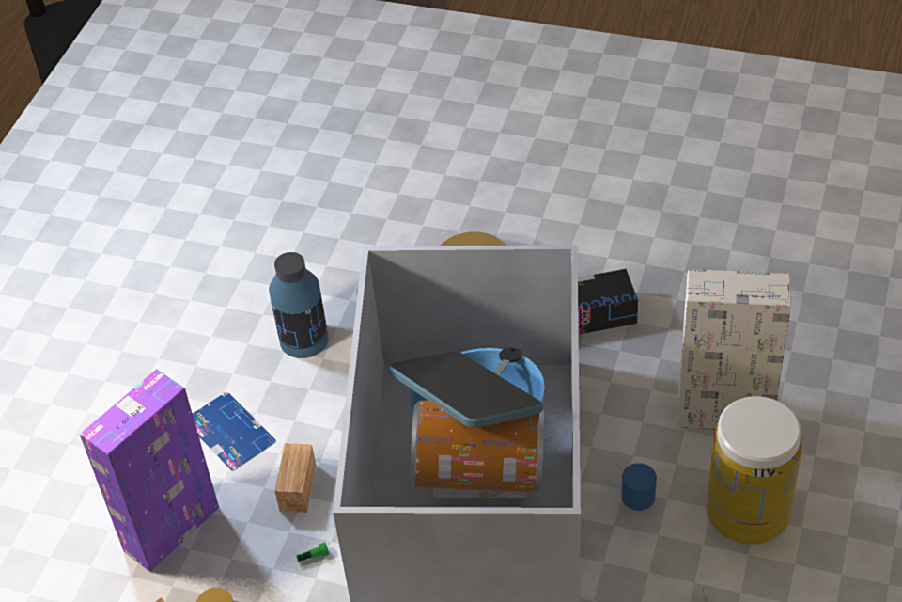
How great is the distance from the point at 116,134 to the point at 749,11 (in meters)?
1.84

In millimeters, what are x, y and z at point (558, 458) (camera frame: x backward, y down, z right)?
(-1521, 150, 103)

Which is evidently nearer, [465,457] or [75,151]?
[465,457]

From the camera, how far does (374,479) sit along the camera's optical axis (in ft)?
4.98

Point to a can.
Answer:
(475,452)

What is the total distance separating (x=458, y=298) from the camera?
1532 mm

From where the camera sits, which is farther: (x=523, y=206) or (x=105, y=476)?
(x=523, y=206)

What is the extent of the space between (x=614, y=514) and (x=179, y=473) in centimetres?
40.0

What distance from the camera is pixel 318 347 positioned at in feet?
5.33

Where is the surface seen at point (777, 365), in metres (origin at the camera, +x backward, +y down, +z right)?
(-1.455, 0.059, 0.298)

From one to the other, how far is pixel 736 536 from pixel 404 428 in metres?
0.34

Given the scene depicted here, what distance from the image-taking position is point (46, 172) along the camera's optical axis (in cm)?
184.1

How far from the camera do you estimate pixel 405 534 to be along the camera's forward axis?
1310 millimetres

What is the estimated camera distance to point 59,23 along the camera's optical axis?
8.886 ft

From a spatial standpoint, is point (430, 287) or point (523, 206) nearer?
point (430, 287)

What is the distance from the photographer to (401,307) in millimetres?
1544

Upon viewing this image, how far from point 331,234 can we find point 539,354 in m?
0.30

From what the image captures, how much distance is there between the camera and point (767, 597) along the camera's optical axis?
4.622 feet

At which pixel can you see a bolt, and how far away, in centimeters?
(314, 552), 145.7 centimeters
